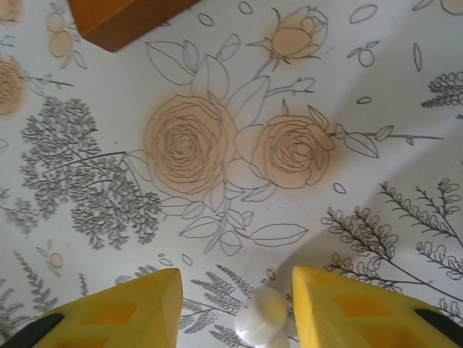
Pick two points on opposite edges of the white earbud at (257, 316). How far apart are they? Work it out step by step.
Actual span ≈ 2.0 cm
Endpoints: (236, 316), (286, 316)
Apparent span = 286 - 236 = 50 px
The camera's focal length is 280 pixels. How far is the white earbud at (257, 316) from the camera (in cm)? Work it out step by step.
Depth = focal length * actual span / apparent span = 280 * 2.0 / 50 = 11.2 cm
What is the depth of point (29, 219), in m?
0.14
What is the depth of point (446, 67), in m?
0.08
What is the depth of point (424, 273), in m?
0.09
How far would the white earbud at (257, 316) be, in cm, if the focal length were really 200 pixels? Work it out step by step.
Depth = focal length * actual span / apparent span = 200 * 2.0 / 50 = 8.0 cm
